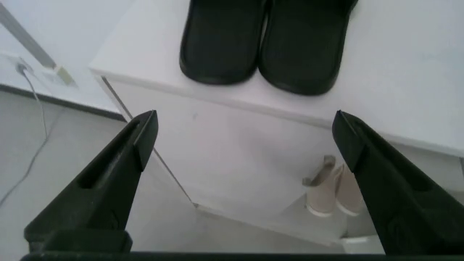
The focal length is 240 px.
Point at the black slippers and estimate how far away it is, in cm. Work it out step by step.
Pixel: (220, 40)
Endpoints: (181, 47), (343, 47)
Size in pixels = 343 - 181 = 162 px
True size: about 16.4 cm
Depth = focal length * true size / size in pixels = 240 * 16.4 / 162 = 24.3 cm
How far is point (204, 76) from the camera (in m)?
0.235
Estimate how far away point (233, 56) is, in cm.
23.8
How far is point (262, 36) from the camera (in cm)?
25.1
